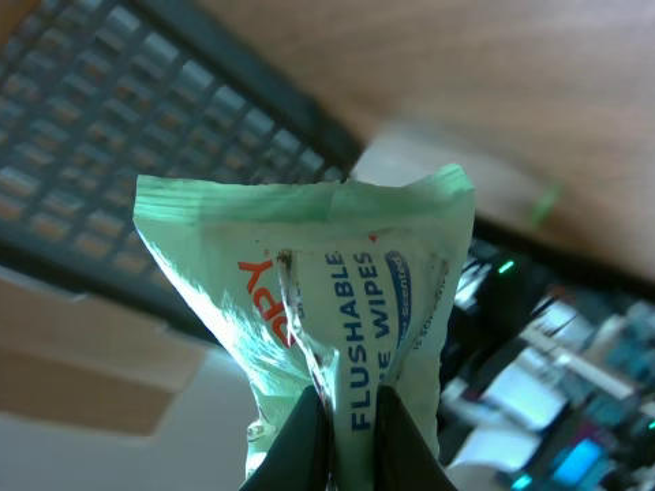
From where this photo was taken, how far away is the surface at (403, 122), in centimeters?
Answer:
Relative to the camera, the surface at (403, 122) sits at a depth of 35.0 cm.
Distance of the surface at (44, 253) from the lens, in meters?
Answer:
Along the camera's viewing axis, the surface at (44, 253) is 0.387 m out.
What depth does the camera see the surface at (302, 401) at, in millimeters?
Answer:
The distance from the camera to the surface at (302, 401) is 84 mm.
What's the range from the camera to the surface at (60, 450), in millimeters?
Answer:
In this image, the depth of the surface at (60, 450) is roughly 924 mm.
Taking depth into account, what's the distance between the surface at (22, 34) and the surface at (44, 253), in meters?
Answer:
The distance of the surface at (22, 34) from the surface at (44, 253) is about 0.175 m.
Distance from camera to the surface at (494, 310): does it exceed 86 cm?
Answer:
No
